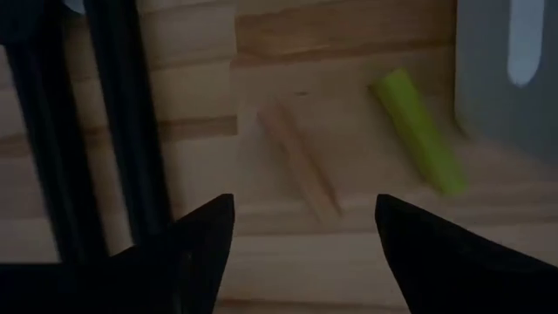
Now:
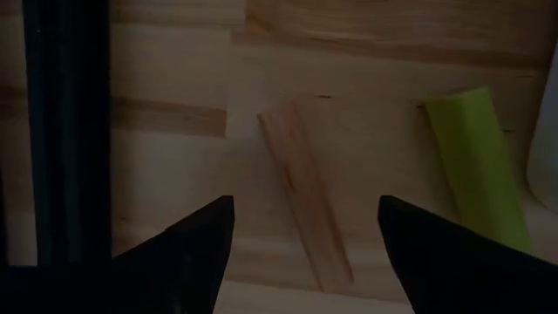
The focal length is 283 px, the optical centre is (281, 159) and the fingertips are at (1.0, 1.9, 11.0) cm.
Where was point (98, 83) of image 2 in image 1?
[150, 114]
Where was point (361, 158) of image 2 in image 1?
[336, 130]
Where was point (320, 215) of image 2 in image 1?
[313, 176]
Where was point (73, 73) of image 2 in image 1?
[135, 110]
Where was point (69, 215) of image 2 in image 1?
[145, 206]
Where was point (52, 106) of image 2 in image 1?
[126, 134]
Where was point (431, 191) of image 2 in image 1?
[390, 139]
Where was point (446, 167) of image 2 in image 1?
[394, 123]
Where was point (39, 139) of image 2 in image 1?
[122, 158]
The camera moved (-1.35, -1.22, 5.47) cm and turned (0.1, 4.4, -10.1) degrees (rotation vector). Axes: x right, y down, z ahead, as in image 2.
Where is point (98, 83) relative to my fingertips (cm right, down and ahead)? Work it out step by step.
In image 1: (150, 114)
Lens distortion: small
Corrected for the turn = (150, 114) rotated by (-0.1, -4.4, 10.1) degrees = (133, 88)
Shift in x = 133 - 98 = 35 px
Pixels from centre = 133 - 281 = -148 px
Depth = (focal length * move right - pixels from centre * move ahead) / shift = (283 * (-1.35) - (-148) * 5.47) / 35 = (-382.05 - (-809.56)) / 35 = 427.51 / 35 = 12.2 cm
Right of the camera = (x - centre x) * depth / focal length = (98 - 281) * 12.2 / 283 = -7.9 cm
Down from the camera = (y - centre y) * depth / focal length = (83 - 159) * 12.2 / 283 = -3.3 cm
Offset = (right, down, depth) - fingertips = (-7.9, -3.3, 12.2) - (1.0, 1.9, 11.0) = (-8.9, -5.2, 1.2) cm
Between the fingers? no
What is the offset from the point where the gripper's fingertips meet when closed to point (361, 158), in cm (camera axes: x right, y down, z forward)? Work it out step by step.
In image 1: (336, 130)
Lens distortion: small
Corrected for the turn = (336, 130) rotated by (-0.1, -4.4, 10.1) degrees = (318, 139)
Shift in x = 318 - 361 = -43 px
Pixels from centre = 318 - 281 = 37 px
Depth = (focal length * move right - pixels from centre * move ahead) / shift = (283 * (-1.35) - 37 * 5.47) / (-43) = (-382.05 - 202.39) / (-43) = -584.44 / (-43) = 13.6 cm
Right of the camera = (x - centre x) * depth / focal length = (361 - 281) * 13.6 / 283 = 3.8 cm
Down from the camera = (y - centre y) * depth / focal length = (158 - 159) * 13.6 / 283 = 0.0 cm
Offset = (right, down, depth) - fingertips = (3.8, 0.0, 13.6) - (1.0, 1.9, 11.0) = (2.8, -1.9, 2.6) cm
Between the fingers? no
